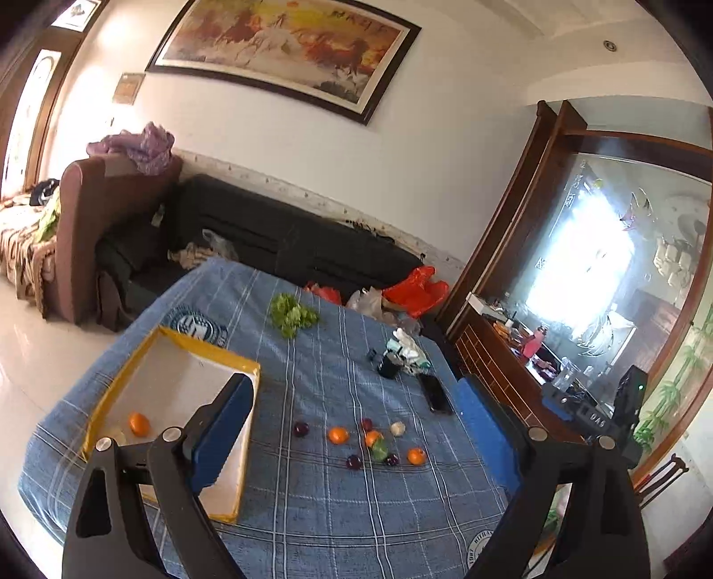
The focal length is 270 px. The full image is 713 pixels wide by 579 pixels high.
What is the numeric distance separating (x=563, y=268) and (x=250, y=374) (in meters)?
1.635

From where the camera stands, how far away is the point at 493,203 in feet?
6.237

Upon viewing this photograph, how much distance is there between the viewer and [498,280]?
1.625 meters

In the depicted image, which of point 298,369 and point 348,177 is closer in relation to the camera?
point 298,369

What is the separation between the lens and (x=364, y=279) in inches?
70.50

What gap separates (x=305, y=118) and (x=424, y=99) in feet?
2.789

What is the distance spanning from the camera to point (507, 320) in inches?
57.22

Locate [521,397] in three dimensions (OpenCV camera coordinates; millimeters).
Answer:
(751, 439, 1015)

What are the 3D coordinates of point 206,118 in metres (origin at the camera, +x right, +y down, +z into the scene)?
(-1.049, -1.279, 1.410)

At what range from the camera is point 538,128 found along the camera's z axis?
54.84 inches

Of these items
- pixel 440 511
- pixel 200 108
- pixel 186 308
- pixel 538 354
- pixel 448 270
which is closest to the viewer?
pixel 440 511

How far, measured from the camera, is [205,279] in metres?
0.693

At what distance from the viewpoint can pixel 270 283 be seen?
0.858 m

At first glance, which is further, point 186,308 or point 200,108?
point 200,108

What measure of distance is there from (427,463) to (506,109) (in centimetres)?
238.6

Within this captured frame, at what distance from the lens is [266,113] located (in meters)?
1.471

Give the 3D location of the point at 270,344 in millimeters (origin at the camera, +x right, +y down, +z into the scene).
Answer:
(-197, 105, 613)

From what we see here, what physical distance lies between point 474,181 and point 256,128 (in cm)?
163.5

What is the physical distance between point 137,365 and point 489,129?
237.3 cm

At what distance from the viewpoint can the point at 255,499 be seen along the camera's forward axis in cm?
29.3

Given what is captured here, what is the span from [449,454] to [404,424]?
0.429 ft

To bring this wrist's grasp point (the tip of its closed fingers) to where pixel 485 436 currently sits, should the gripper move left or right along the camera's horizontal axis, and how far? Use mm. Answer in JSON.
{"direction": "right", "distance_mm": 42}

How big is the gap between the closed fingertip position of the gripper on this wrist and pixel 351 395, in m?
0.500

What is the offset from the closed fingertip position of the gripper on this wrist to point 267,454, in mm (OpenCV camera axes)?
(-141, 214, 243)

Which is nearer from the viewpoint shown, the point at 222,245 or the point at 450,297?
the point at 222,245

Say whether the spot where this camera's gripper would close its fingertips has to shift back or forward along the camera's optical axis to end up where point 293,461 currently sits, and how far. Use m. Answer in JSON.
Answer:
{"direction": "forward", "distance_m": 0.254}

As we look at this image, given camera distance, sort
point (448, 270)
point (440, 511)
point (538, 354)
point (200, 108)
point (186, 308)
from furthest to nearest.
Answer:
1. point (448, 270)
2. point (200, 108)
3. point (538, 354)
4. point (186, 308)
5. point (440, 511)
